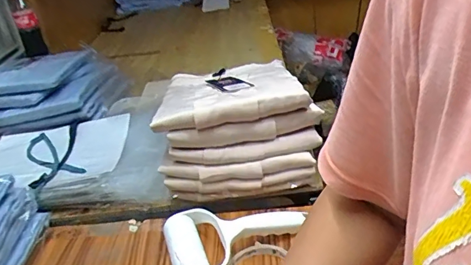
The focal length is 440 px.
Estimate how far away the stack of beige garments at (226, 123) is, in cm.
69.2
